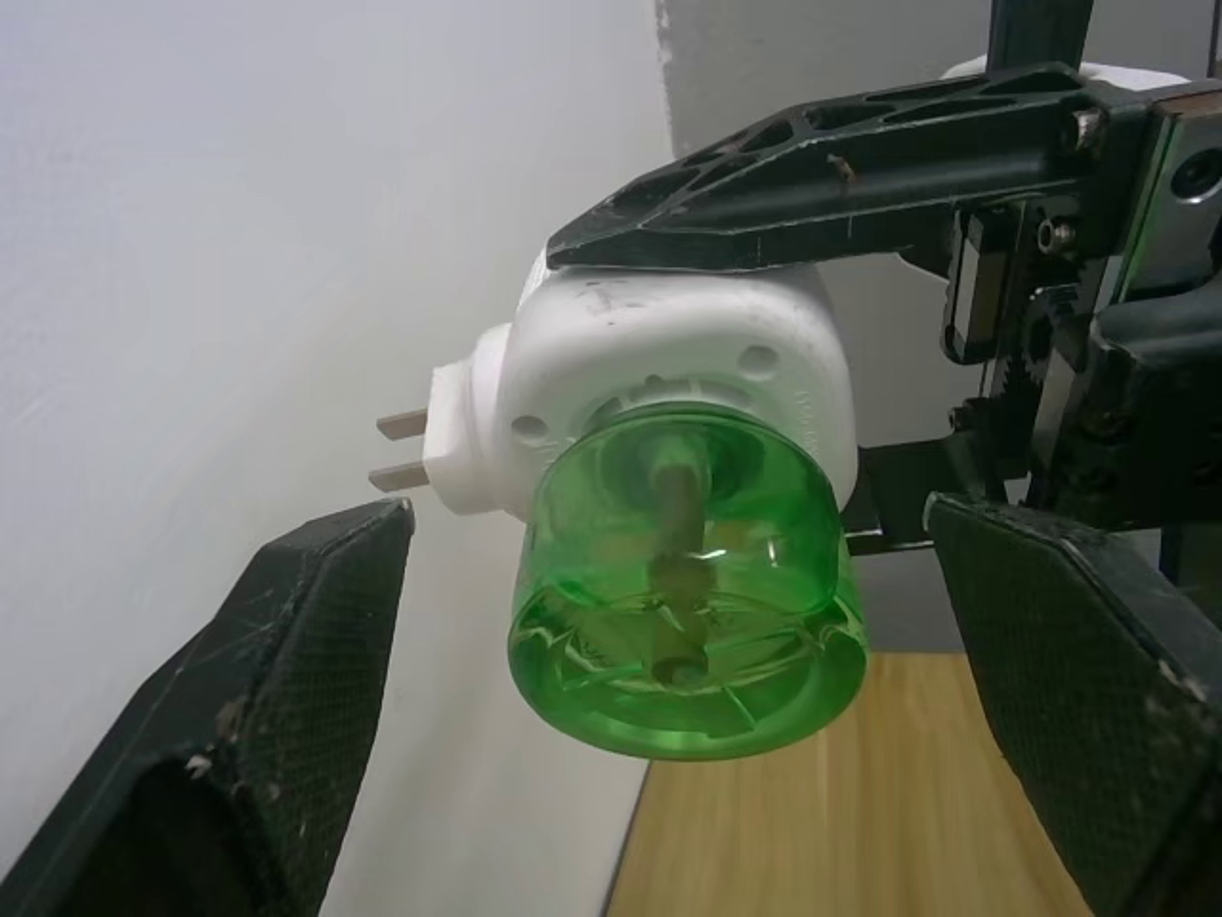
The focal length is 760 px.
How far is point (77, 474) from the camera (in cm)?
13.9
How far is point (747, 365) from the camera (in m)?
0.10
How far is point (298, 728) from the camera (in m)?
0.07
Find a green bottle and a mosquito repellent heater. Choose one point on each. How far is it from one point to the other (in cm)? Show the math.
Green bottle: at (678, 575), depth ≈ 8.6 cm
Mosquito repellent heater: at (667, 354), depth ≈ 9.5 cm
Offset in the image plane ≈ 2.6 cm
Depth offset = 9.5 − 8.6 = 0.9 cm
Straight-line distance = √(offset in the image plane² + depth offset²) = √(2.6² + 0.9²) = 2.8 cm
